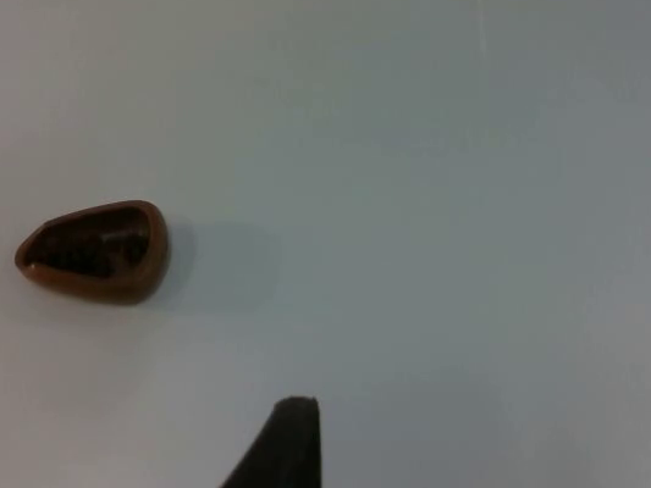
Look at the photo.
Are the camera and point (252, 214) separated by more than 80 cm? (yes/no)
No
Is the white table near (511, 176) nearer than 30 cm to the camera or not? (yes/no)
No
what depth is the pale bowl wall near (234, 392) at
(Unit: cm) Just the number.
Not visible
